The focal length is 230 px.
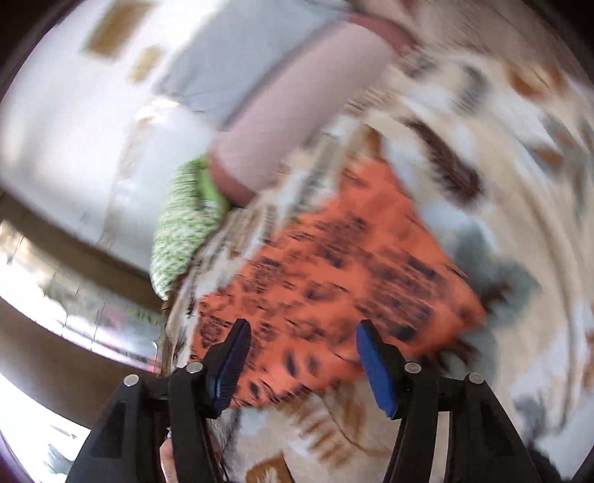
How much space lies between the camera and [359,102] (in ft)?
1.45

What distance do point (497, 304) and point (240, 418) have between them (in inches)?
14.07

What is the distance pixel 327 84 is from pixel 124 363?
1425mm

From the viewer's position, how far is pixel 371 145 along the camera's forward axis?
1.163 feet

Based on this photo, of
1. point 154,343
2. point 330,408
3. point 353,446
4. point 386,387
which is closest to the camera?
point 386,387

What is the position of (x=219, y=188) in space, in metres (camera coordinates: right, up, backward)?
(-0.280, 0.246, -0.715)

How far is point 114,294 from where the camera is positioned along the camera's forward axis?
96.4 cm

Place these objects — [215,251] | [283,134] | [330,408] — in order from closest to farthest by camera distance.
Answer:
[330,408]
[283,134]
[215,251]

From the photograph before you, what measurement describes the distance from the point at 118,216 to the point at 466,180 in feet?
4.79

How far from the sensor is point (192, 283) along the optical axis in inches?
28.05

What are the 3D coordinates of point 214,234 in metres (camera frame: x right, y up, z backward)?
(-0.281, 0.086, -0.701)

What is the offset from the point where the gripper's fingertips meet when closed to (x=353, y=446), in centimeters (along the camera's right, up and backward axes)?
(4.7, -13.8, -3.0)

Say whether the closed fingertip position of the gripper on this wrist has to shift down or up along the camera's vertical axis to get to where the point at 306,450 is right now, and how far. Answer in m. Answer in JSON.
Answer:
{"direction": "down", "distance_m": 0.171}

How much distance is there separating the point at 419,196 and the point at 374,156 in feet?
0.46

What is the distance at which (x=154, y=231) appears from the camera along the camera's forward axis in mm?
1110

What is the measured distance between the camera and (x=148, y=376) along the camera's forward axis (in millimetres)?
876

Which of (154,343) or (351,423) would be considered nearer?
(351,423)

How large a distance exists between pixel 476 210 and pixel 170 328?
2.875 ft

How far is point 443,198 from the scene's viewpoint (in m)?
0.21

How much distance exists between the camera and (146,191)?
922 mm

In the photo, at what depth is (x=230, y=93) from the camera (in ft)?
1.89

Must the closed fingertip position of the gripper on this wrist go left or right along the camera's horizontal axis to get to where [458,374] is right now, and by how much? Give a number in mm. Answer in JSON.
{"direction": "right", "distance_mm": 121}

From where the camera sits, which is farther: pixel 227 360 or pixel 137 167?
pixel 137 167

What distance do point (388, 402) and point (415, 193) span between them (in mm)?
252

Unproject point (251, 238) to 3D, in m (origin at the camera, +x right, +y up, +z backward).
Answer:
(-0.122, 0.055, -0.551)

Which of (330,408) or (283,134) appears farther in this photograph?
(283,134)

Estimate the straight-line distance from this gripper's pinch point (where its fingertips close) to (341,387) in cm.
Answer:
12.1
